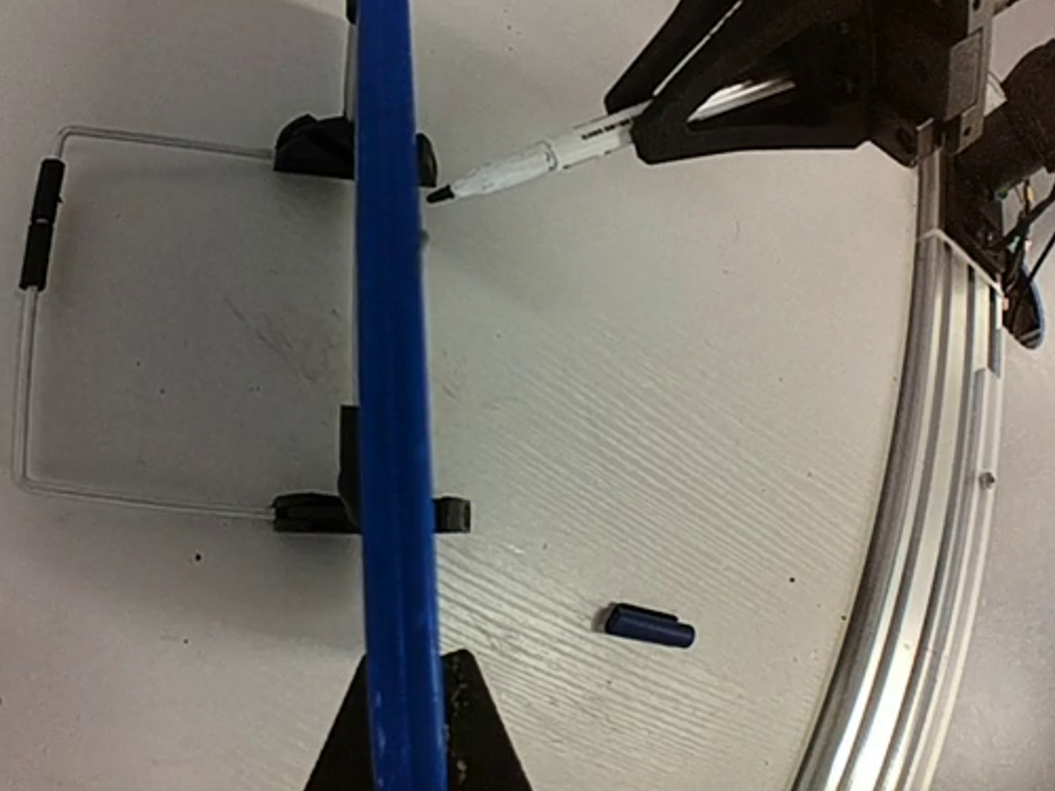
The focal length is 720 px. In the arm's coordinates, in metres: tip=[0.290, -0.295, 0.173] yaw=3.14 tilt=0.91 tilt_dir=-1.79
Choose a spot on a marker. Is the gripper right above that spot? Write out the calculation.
Marker: at (600, 138)
Going straight down, the gripper lands at: (300, 639)
Error right in the image ≈ 0.058 m
Error up in the image ≈ 0.129 m
Image right, in the arm's axes = (cos(yaw), sin(yaw)) = (cos(3.14), sin(3.14)) = (-1.000, 0.002)
Image up, in the arm's axes = (-sin(yaw), cos(yaw)) = (-0.002, -1.000)
Move = error right · image right + error up · image up = 0.058 · (-1.000, 0.002) + 0.129 · (-0.002, -1.000) = (-0.058, -0.129) m
Goal = tip + move = (0.290, -0.295) + (-0.058, -0.129) = (0.232, -0.424) m
Distance to move = √((-0.058)² + (-0.129)²) = 0.141 m
Lined up (within 0.02 m)? 0.141 ≥ 0.02, so no
